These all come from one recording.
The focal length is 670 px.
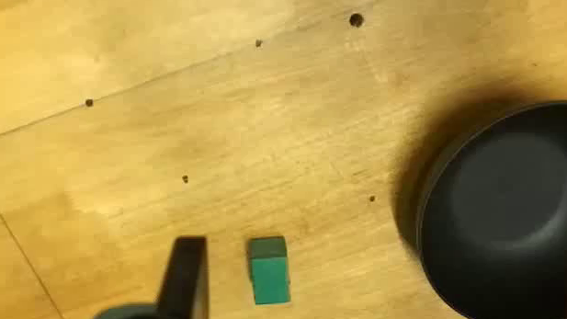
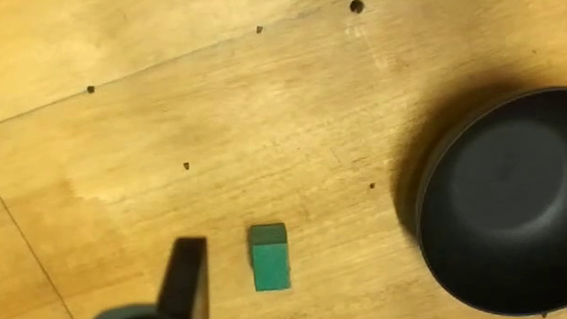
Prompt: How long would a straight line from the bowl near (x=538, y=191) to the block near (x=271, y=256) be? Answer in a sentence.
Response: The real-world distance between the bowl near (x=538, y=191) and the block near (x=271, y=256) is approximately 22.5 cm.

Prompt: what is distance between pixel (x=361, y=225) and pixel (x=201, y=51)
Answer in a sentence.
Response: distance from pixel (x=361, y=225) to pixel (x=201, y=51) is roughly 19.1 cm

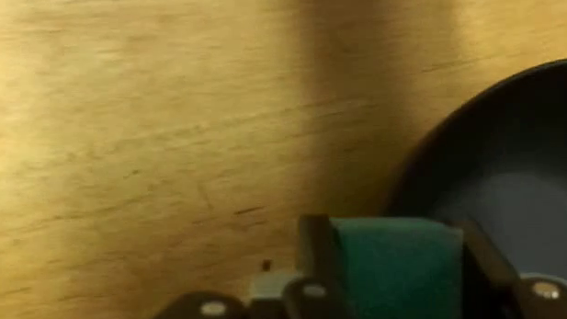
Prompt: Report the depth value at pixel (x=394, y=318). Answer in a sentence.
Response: Pixel (x=394, y=318) sits 14.8 cm from the camera.

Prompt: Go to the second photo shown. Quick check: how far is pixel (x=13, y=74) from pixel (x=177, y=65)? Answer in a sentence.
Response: From pixel (x=13, y=74) to pixel (x=177, y=65) it is 12.0 cm.

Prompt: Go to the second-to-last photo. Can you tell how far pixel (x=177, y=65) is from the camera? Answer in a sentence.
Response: As far as I can tell, pixel (x=177, y=65) is 50.4 cm from the camera.

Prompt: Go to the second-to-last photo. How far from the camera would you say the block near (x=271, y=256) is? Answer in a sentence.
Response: Seen from the camera, the block near (x=271, y=256) lies at a depth of 52.6 cm.

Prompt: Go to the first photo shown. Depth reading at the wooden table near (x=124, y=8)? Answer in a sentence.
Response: The distance between the lens and the wooden table near (x=124, y=8) is 48.4 cm.

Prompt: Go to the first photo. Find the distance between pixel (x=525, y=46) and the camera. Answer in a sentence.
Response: The camera's distance to pixel (x=525, y=46) comes out to 51.0 cm.

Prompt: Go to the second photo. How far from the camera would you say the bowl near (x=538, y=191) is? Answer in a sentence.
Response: The bowl near (x=538, y=191) is at a depth of 55.5 cm.

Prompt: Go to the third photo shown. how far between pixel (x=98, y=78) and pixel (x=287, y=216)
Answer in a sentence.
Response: Pixel (x=287, y=216) lies at a distance from pixel (x=98, y=78) of about 10.0 cm.

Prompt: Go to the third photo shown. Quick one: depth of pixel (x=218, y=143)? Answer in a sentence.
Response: Pixel (x=218, y=143) has a depth from the camera of 29.8 cm.

